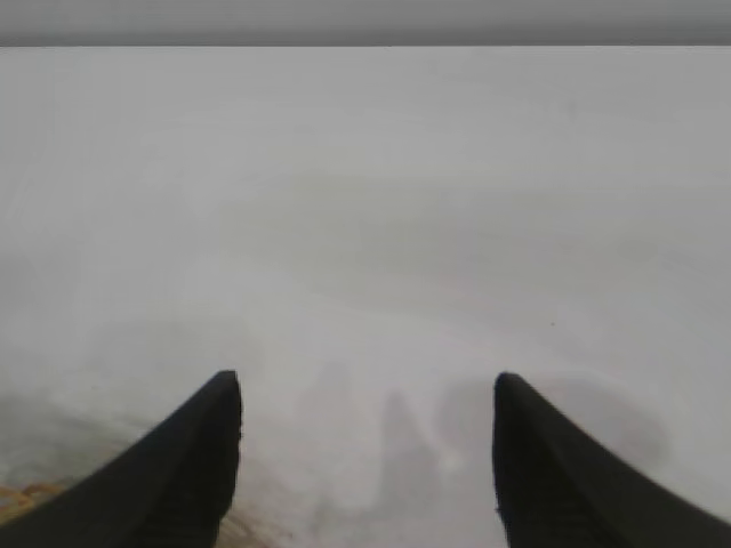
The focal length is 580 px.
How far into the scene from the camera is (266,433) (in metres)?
0.29

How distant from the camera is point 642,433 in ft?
0.81

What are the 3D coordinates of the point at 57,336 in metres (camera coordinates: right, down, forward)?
(-0.191, 0.046, 0.362)

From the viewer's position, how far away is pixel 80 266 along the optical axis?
38.1cm

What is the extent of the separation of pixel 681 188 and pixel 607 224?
39mm

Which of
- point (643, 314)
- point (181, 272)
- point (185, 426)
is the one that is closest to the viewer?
point (185, 426)

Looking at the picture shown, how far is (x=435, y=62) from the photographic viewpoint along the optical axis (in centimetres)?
38.1

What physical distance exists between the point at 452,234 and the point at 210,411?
0.748 ft

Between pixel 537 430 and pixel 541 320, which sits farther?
pixel 541 320

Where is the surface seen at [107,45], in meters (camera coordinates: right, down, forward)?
(-0.228, -0.189, 0.517)

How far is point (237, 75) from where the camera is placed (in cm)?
42.0

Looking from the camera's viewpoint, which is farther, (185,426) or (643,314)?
(643,314)

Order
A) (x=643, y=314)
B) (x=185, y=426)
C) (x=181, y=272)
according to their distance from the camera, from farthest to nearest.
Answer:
(x=181, y=272), (x=643, y=314), (x=185, y=426)

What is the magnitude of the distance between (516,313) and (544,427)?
193 mm

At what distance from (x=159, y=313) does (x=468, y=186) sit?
7.66 inches

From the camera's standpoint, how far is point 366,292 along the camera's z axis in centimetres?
31.3

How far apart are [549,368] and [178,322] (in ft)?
0.68

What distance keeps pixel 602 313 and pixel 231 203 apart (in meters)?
0.22

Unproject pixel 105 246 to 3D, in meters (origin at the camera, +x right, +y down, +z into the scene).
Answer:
(-0.171, -0.010, 0.382)

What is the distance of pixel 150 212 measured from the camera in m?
0.38

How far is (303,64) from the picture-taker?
0.41m

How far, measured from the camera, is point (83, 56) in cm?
47.9

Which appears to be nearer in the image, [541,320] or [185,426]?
[185,426]
